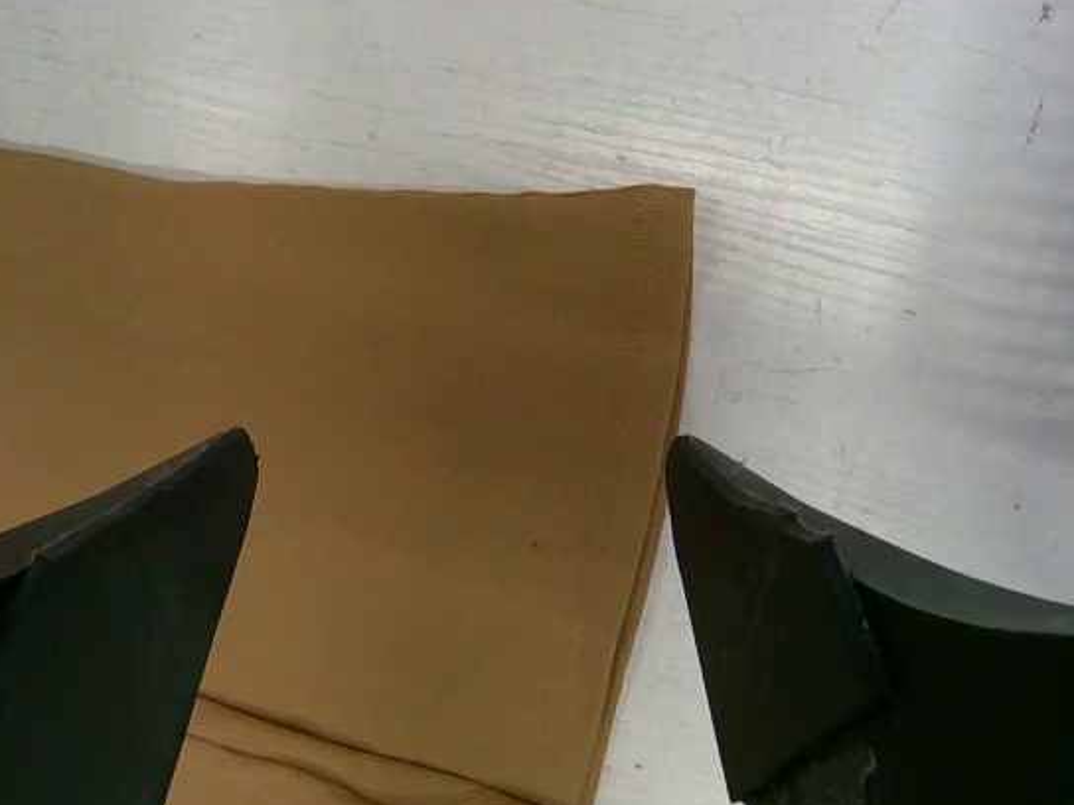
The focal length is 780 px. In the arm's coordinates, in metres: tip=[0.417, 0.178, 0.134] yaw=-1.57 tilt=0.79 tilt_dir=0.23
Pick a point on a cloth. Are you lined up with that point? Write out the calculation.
Cloth: pixel (447, 371)
Spot straight below the gripper: (550, 378)
Gap right in the image ≈ -0.036 m
Gap up in the image ≈ 0.001 m
Image right, in the arm's axes = (cos(yaw), sin(yaw)) = (cos(-1.57), sin(-1.57)) = (0.001, -1.000)
Image up, in the arm's axes = (-sin(yaw), cos(yaw)) = (1.000, 0.001)
Move = gap right × image right + gap up × image up = -0.036 × (0.001, -1.000) + 0.001 × (1.000, 0.001) = (0.001, 0.036) m
New position = tip + move = (0.417, 0.178) + (0.001, 0.036) = (0.418, 0.214) m
Length of the move = √(0.001² + 0.036²) = 0.036 m
Lined up (within 0.02 m)? 0.036 ≥ 0.02, so no
